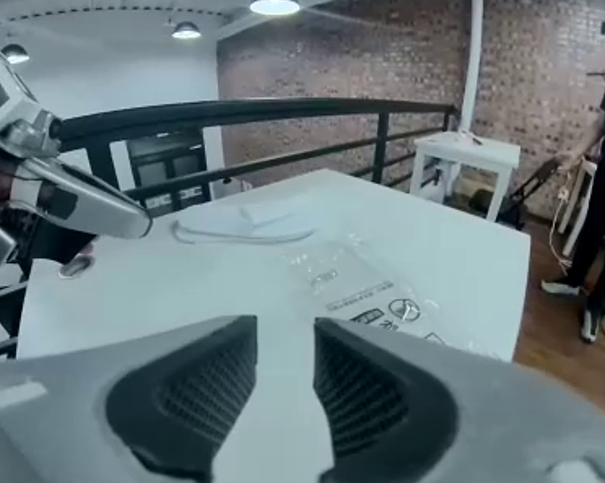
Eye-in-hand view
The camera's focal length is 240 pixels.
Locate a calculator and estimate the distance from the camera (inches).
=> I can't see the calculator here.
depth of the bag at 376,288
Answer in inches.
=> Depth: 13.4in.
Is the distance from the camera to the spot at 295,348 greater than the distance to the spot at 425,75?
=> No
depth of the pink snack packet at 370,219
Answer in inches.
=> I don't see the pink snack packet anywhere in the frame.
